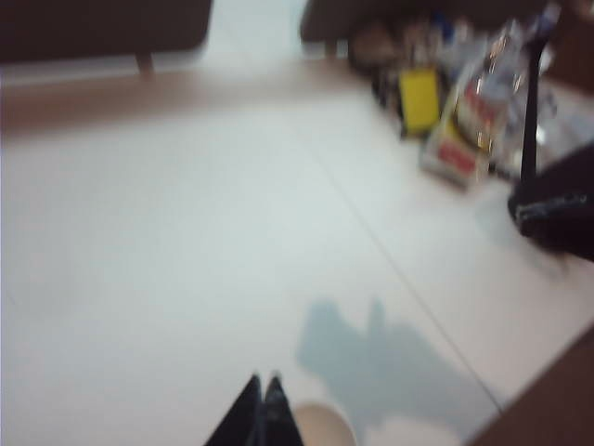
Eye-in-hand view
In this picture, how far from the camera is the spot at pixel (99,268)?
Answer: 19.7 inches
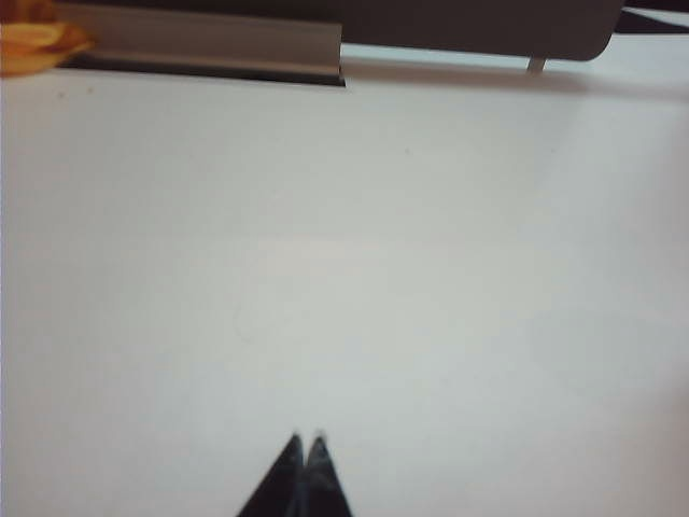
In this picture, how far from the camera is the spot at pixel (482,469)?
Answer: 8.7 inches
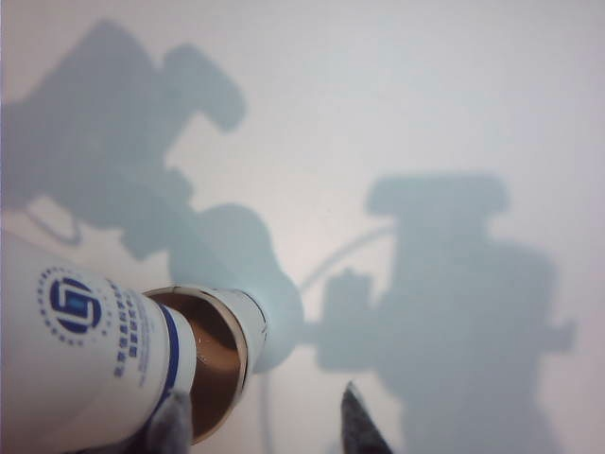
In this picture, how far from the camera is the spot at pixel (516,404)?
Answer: 11.1 inches
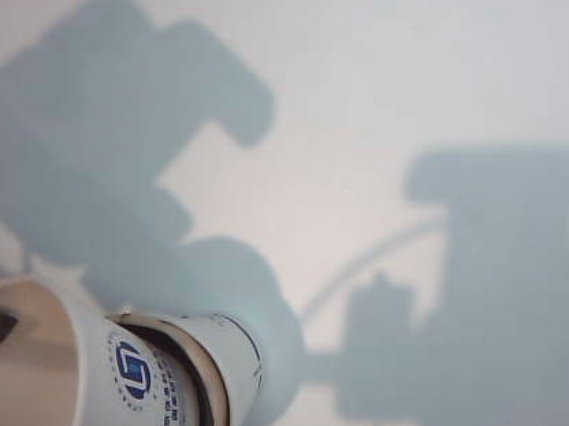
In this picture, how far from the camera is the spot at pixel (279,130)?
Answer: 12.7 inches
